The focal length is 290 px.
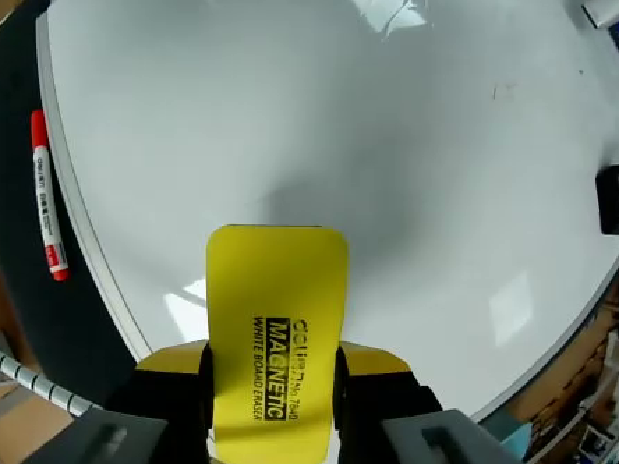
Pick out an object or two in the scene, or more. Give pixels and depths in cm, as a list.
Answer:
- eraser [276, 344]: 9.4 cm

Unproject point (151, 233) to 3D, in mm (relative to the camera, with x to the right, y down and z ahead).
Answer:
(-102, 2, 171)

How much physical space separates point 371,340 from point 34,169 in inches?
11.77

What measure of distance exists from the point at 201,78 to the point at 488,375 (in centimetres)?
33.3

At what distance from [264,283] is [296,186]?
9.6cm

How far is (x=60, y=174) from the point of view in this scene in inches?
6.32

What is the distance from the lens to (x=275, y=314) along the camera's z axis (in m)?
0.094

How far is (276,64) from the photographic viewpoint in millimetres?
174

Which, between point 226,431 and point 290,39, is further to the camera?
point 290,39

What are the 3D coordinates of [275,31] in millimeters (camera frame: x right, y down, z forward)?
(-20, -142, 173)

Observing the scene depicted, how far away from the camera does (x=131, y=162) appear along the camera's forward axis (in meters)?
0.167

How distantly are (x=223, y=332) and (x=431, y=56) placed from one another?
23.1 centimetres

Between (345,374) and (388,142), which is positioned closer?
(345,374)

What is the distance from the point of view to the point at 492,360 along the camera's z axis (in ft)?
0.671

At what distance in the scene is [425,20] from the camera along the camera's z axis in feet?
0.604

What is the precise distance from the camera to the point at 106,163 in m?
0.165

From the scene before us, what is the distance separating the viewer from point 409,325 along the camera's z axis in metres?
0.192
